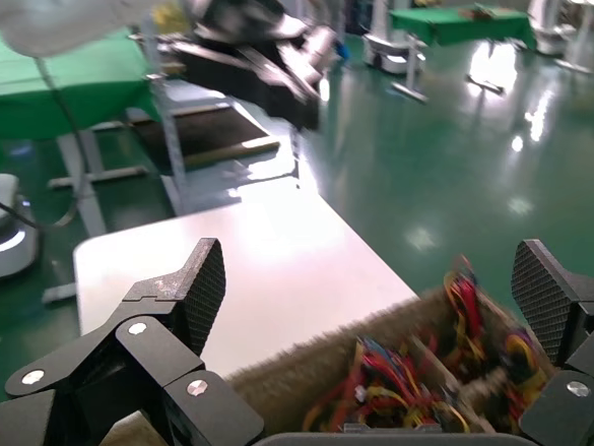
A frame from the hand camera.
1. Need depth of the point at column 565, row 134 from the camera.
296.2 centimetres.
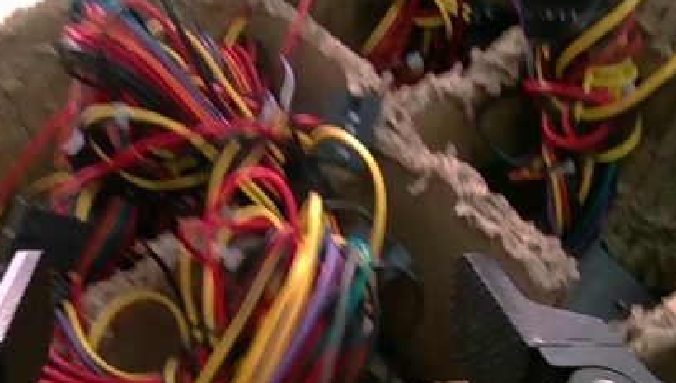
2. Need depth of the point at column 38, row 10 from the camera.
23.5 centimetres.
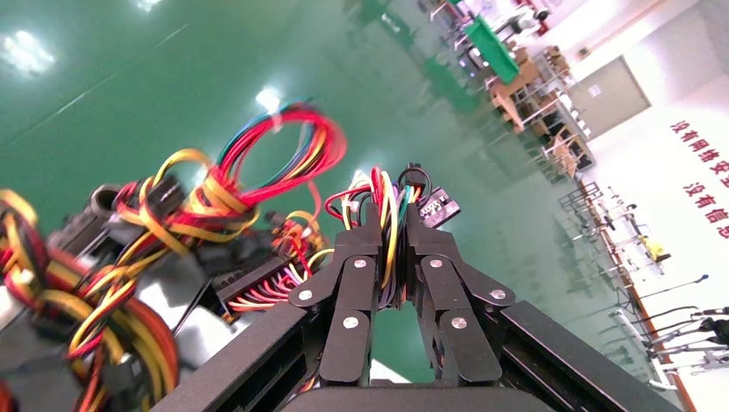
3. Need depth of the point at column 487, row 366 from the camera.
7.6 centimetres.
